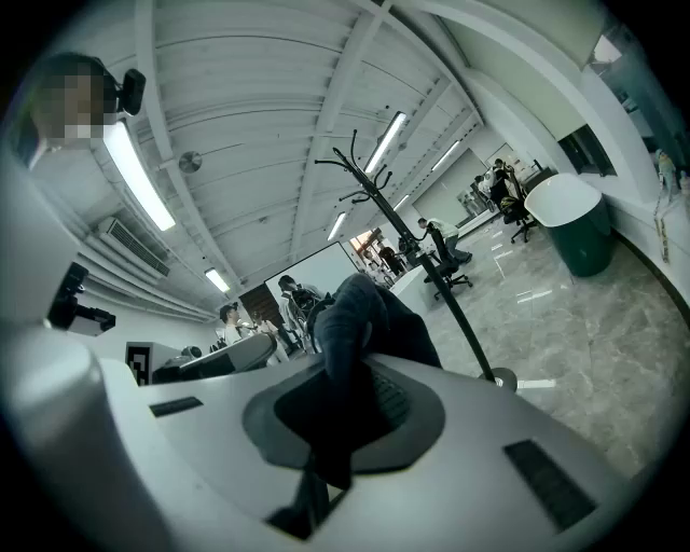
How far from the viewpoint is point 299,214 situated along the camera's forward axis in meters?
3.203

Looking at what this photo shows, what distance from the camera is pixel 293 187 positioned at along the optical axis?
2548mm

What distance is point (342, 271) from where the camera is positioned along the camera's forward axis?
91.46 inches

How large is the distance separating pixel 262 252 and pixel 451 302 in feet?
13.107

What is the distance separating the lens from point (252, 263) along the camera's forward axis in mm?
3865

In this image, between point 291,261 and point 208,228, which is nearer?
point 208,228

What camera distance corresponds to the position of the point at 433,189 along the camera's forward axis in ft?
15.458

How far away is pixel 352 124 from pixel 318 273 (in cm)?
229.0

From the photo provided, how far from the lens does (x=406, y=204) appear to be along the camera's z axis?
508.8 cm

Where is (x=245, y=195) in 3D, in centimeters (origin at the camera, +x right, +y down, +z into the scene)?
(-147.7, -110.3, 205.1)

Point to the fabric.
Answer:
(372, 318)

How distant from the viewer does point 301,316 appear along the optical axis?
1.450 m

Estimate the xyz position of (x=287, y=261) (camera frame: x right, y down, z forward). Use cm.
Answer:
(-171.1, -26.9, 460.9)

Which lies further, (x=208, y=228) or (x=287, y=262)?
(x=287, y=262)

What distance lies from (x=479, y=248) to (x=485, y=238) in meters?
0.582

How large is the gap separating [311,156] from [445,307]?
297.8 cm

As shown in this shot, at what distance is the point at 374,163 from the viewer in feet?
8.578

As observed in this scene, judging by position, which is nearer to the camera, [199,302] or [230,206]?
[230,206]
